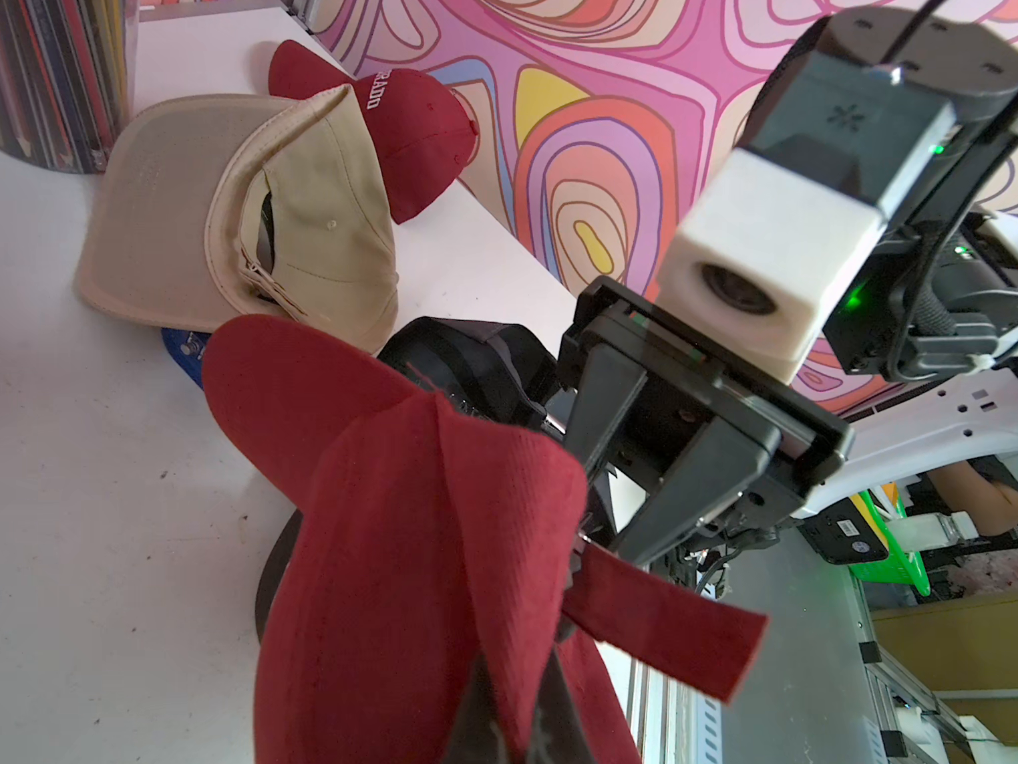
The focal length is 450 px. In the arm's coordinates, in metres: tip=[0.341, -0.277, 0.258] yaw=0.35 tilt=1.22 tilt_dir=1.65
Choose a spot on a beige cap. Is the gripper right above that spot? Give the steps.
Beige cap: at (208, 152)
Spot straight below the gripper: (249, 710)
Offset right in the image ≈ -0.144 m
Offset up in the image ≈ 0.304 m
Image right, in the arm's axes = (cos(yaw), sin(yaw)) = (cos(0.35), sin(0.35)) = (0.939, 0.343)
Image up, in the arm's axes = (-sin(yaw), cos(yaw)) = (-0.343, 0.939)
Move = offset right × image right + offset up × image up = -0.144 × (0.939, 0.343) + 0.304 × (-0.343, 0.939) = (-0.239, 0.236) m
Target = tip + move = (0.341, -0.277) + (-0.239, 0.236) = (0.102, -0.041) m
Length of the move = √((-0.239)² + 0.236²) = 0.336 m
Lined up (within 0.02 m)? 0.336 ≥ 0.02, so no
